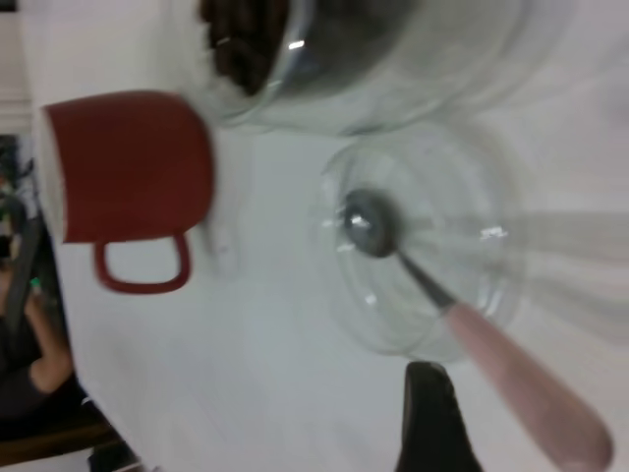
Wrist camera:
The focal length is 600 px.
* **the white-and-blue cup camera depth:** Not in frame.
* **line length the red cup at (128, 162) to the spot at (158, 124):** 3.0cm.
